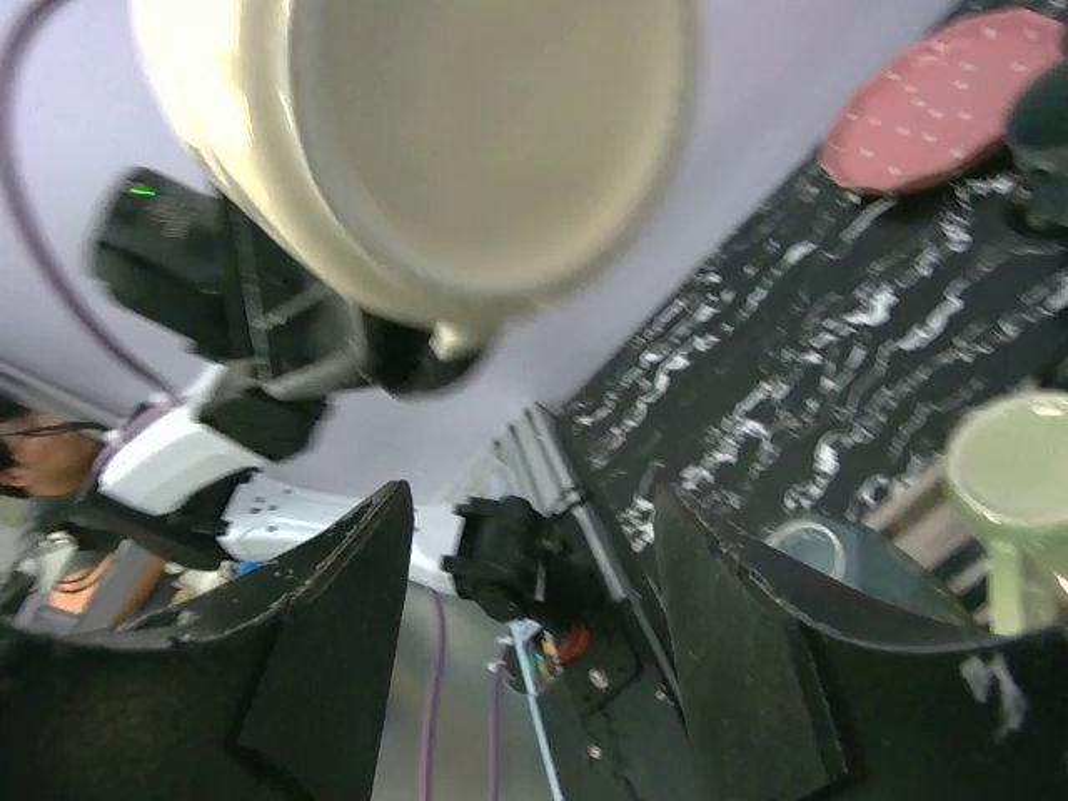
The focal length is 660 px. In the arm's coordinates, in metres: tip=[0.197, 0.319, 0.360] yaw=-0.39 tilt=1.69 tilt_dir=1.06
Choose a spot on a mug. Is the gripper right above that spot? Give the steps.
Mug: pixel (1007, 454)
Going straight down, the gripper lands: below the picture
Offset right in the picture ≈ 0.089 m
Offset up in the picture ≈ 0.126 m
Picture right, in the arm's axes = (cos(yaw), sin(yaw)) = (cos(-0.39), sin(-0.39)) = (0.925, -0.380)
Picture up, in the arm's axes = (-sin(yaw), cos(yaw)) = (0.380, 0.925)
Move = offset right · picture right + offset up · picture up = 0.089 · (0.925, -0.380) + 0.126 · (0.380, 0.925) = (0.130, 0.083) m
New position = tip + move = (0.197, 0.319) + (0.130, 0.083) = (0.327, 0.402) m
Length of the move = √(0.130² + 0.083²) = 0.154 m
Lined up (within 0.02 m)? 0.154 ≥ 0.02, so no
